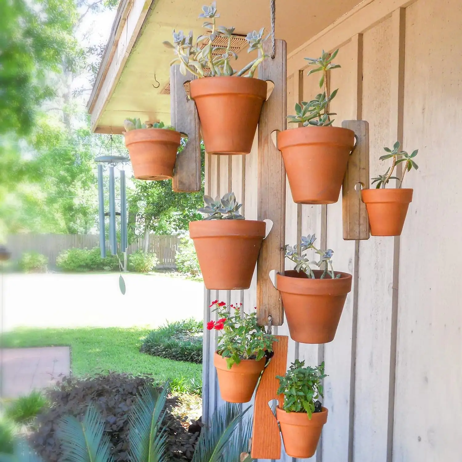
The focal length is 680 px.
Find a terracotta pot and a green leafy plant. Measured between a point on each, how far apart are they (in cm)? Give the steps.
Terracotta pot: pixel (228, 111), depth ≈ 121.5 cm
Green leafy plant: pixel (321, 99), depth ≈ 125.2 cm
Offset in the image plane ≈ 17.2 cm
Depth offset = 125.2 - 121.5 = 3.7 cm
Distance = sqrt(offset in the image plane^2 + depth offset^2) = sqrt(17.2^2 + 3.7^2) = 17.6 cm
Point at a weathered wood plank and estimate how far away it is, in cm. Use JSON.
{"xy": [270, 187], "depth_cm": 126.4}
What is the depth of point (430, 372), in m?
1.531
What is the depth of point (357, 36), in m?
1.842
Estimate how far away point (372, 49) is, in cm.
178.1
